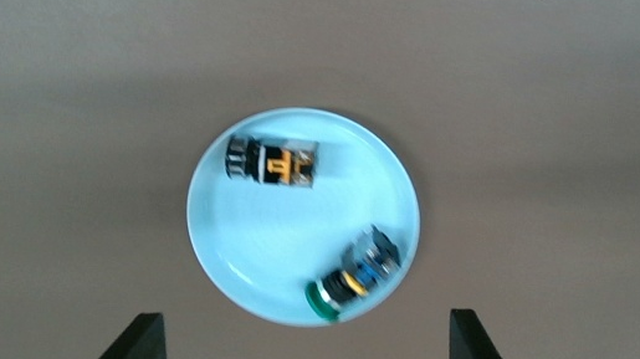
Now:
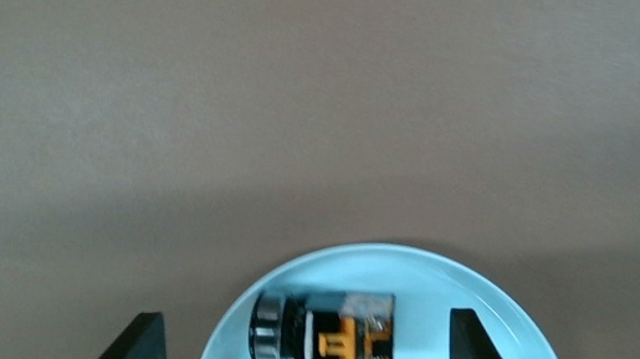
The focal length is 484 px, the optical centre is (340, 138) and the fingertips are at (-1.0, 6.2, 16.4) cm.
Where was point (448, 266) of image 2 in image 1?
[353, 126]
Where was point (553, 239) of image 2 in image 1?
[422, 114]
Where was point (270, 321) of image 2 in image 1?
[238, 151]
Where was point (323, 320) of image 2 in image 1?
[271, 151]
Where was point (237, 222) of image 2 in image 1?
[218, 90]
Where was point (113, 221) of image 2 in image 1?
[132, 86]
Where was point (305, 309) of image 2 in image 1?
[260, 145]
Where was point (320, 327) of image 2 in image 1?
[268, 155]
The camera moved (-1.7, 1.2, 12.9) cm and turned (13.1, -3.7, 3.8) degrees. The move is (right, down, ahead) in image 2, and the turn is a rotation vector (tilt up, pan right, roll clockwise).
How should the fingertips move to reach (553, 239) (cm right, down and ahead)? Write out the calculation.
Match in image 1: (422, 114)
Lens distortion: small
Without the rotation = (422, 114) rotated by (-13.1, 3.7, -3.8) degrees = (458, 219)
Shift in x = 458 − 553 = -95 px
Pixels from centre = 458 − 340 = 118 px
Depth = (focal length × move right − pixels from centre × move ahead) ÷ shift = (484 × (-1.7) − 118 × 12.9) ÷ (-95) = (-822.8 − 1522.2) ÷ (-95) = -2345 ÷ (-95) = 24.7 cm
Right of the camera = (x − centre x) × depth ÷ focal length = (553 − 340) × 24.7 ÷ 484 = 10.9 cm
Down from the camera = (y − centre y) × depth ÷ focal length = (239 − 138) × 24.7 ÷ 484 = 5.2 cm
Offset = (right, down, depth) − fingertips = (10.9, 5.2, 24.7) − (-1.0, 6.2, 16.4) = (11.9, -1.0, 8.3) cm
Would closing now pinch that exact spot? no
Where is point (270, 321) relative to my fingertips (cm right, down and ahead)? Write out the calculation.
Match in image 1: (238, 151)
Lens distortion: small
Without the rotation = (238, 151) rotated by (-13.1, 3.7, -3.8) degrees = (272, 270)
Shift in y = 270 − 321 = -51 px
Pixels from centre = 270 − 138 = 132 px
Depth = (focal length × move down − pixels from centre × move ahead) ÷ shift = (484 × 1.2 − 132 × 12.9) ÷ (-51) = (580.8 − 1702.8) ÷ (-51) = -1122 ÷ (-51) = 22.0 cm
Right of the camera = (x − centre x) × depth ÷ focal length = (270 − 340) × 22.0 ÷ 484 = -3.2 cm
Down from the camera = (y − centre y) × depth ÷ focal length = (321 − 138) × 22.0 ÷ 484 = 8.3 cm
Offset = (right, down, depth) − fingertips = (-3.2, 8.3, 22.0) − (-1.0, 6.2, 16.4) = (-2.2, 2.1, 5.6) cm
Would closing now pinch that exact spot? no
